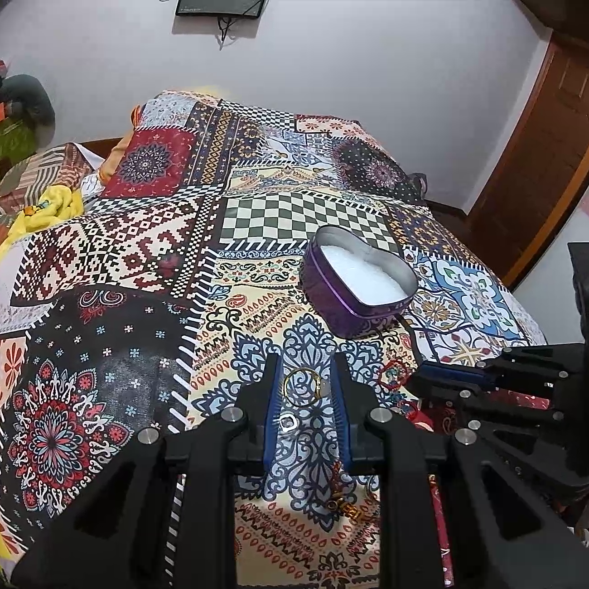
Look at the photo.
(1) The purple heart-shaped box width? Answer in a sentence.
Solution: Side to side, the width of the purple heart-shaped box is about 8.4 centimetres.
(2) Estimate the camera's range to the bedspread at (132, 316). Answer in a sentence.
Solution: From the viewpoint of this photo, the bedspread at (132, 316) is 15.9 centimetres away.
(3) Where along the depth axis is the purple heart-shaped box, counting from the camera? Answer in a sentence.
Solution: Seen from the camera, the purple heart-shaped box lies at a depth of 19.4 centimetres.
